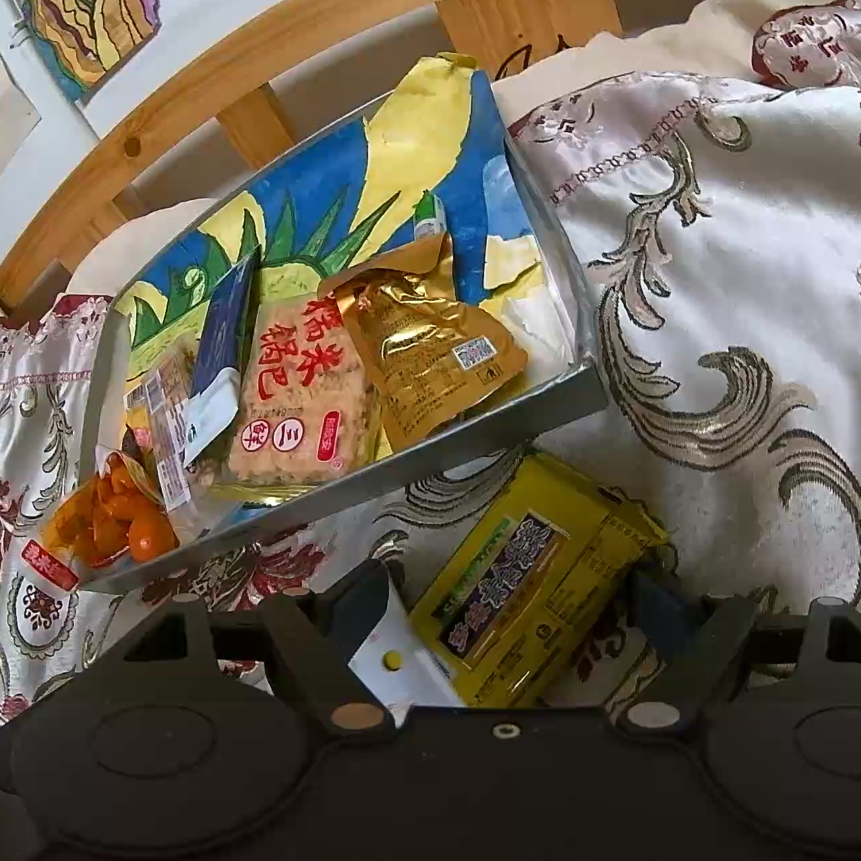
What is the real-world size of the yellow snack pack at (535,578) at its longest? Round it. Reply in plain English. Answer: At its longest, the yellow snack pack at (535,578) measures roughly 0.08 m.
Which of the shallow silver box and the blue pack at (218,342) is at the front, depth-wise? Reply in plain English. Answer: Between the shallow silver box and the blue pack at (218,342), the one closer to the camera is the shallow silver box.
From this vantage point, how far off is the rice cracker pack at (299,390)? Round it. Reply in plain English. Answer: The photo places the rice cracker pack at (299,390) at a depth of 0.21 m.
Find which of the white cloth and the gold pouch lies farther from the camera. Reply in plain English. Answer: Ranking the white cloth and the gold pouch by depth, the farther comes out as the gold pouch.
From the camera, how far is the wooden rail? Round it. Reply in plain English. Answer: The distance between the lens and the wooden rail is 0.25 m.
